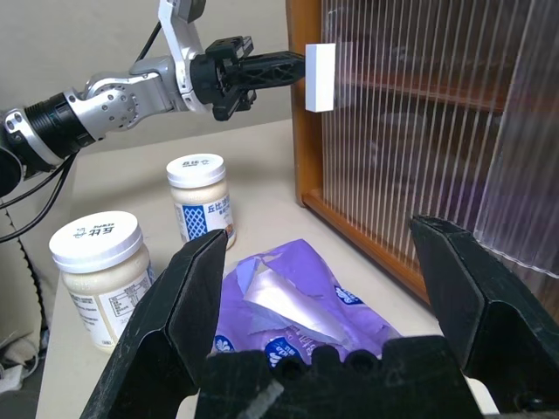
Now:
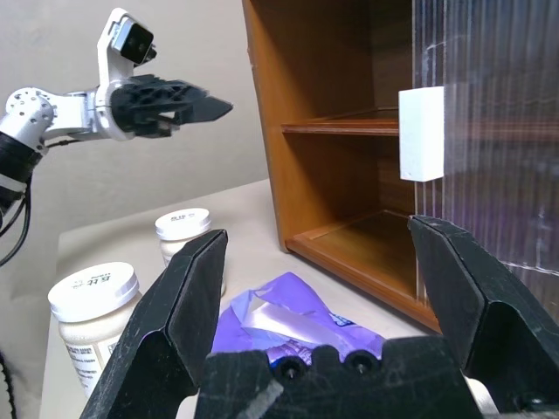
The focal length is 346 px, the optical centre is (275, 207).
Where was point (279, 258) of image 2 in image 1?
[293, 213]
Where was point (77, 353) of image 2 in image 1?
[79, 301]
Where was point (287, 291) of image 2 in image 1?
[296, 263]
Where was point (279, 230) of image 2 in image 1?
[296, 183]
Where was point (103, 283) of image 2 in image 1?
[105, 235]
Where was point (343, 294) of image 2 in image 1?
[355, 261]
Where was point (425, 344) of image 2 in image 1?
on the gripper
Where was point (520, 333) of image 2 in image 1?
on the gripper
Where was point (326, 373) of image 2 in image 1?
on the gripper
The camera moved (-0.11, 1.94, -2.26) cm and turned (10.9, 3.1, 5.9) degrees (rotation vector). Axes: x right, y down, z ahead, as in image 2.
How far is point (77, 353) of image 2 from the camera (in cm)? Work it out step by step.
Match in image 1: (79, 301)
Lens distortion: small
Corrected for the turn = (79, 301) rotated by (-10.9, -3.1, -5.9) degrees = (52, 405)
Parallax in y = 405 − 353 = 52 px
Pixels from centre = 405 − 207 = 198 px
Depth = (focal length × move down − pixels from centre × move ahead) / parallax = (346 × 1.94 − 198 × (-2.26)) / 52 = (671.24 − (-447.48)) / 52 = 1118.72 / 52 = 21.5 cm
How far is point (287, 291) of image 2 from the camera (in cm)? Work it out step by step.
Match in image 1: (296, 263)
Lens distortion: small
Corrected for the turn = (296, 263) rotated by (-10.9, -3.1, -5.9) degrees = (287, 332)
Parallax in y = 332 − 291 = 41 px
Pixels from centre = 332 − 207 = 125 px
Depth = (focal length × move down − pixels from centre × move ahead) / parallax = (346 × 1.94 − 125 × (-2.26)) / 41 = (671.24 − (-282.5)) / 41 = 953.74 / 41 = 23.3 cm
